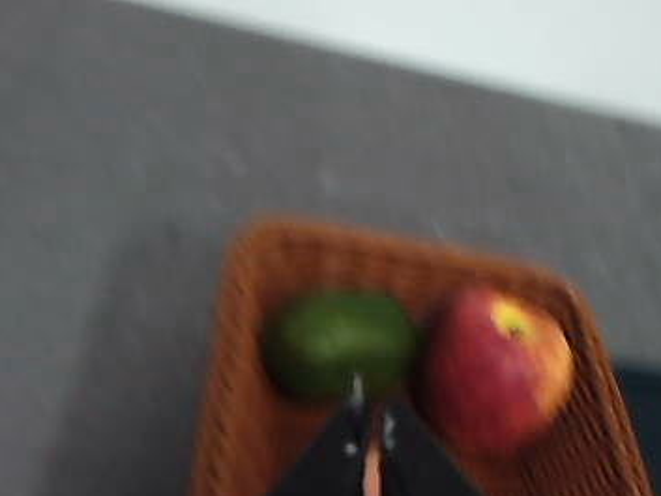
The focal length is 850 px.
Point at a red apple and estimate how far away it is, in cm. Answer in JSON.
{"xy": [495, 386], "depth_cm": 39.0}
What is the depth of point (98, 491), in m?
0.37
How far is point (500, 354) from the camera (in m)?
0.39
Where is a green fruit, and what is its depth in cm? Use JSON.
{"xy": [328, 339], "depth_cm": 39.4}
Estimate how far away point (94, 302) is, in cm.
45.2
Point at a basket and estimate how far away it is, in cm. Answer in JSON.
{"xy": [573, 495], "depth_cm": 39.8}
